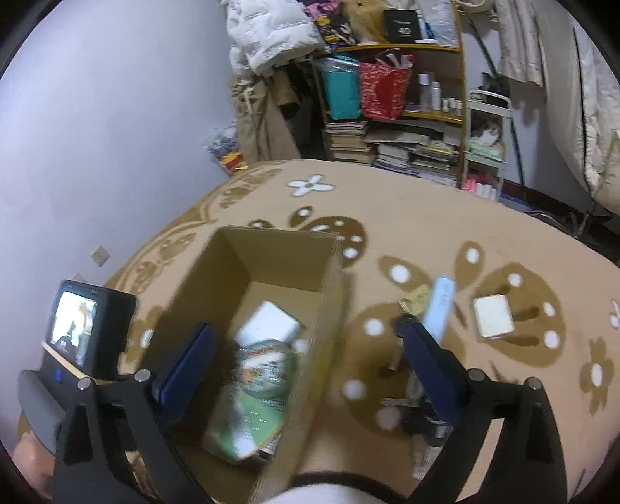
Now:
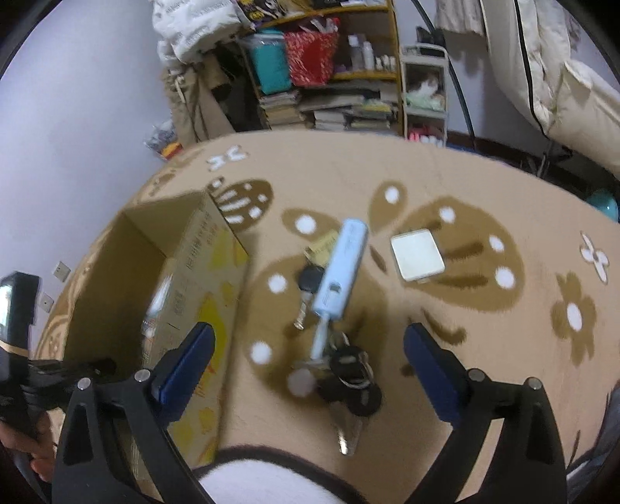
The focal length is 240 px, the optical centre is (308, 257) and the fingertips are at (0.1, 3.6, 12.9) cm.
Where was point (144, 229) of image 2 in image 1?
[239, 252]
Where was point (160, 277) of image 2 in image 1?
[245, 299]
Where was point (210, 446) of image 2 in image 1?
[290, 469]
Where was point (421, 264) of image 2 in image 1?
[497, 325]
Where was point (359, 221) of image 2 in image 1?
[450, 279]
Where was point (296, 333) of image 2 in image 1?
[388, 374]
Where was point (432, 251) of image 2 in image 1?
[505, 314]
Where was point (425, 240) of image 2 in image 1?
[501, 303]
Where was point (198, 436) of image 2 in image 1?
[282, 460]
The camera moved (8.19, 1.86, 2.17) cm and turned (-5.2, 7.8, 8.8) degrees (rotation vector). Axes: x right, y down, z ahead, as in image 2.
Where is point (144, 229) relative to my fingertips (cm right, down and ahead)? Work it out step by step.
In image 1: (239, 252)
Lens distortion: too large to triangulate
Depth: about 24.9 cm
Right of the camera: about -20.7 cm
Down from the camera: about -3.5 cm
Offset = (right, down, depth) - fingertips = (-20.7, -3.5, 24.9) - (0.1, 3.6, 12.9) = (-20.8, -7.1, 12.0) cm
Between the fingers? no
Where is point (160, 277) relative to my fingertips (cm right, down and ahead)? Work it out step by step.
In image 1: (245, 299)
Lens distortion: too large to triangulate
Depth: about 28.7 cm
Right of the camera: about -20.6 cm
Down from the camera: about 2.8 cm
Offset = (right, down, depth) - fingertips = (-20.6, 2.8, 28.7) - (0.1, 3.6, 12.9) = (-20.7, -0.8, 15.8) cm
Between the fingers? no
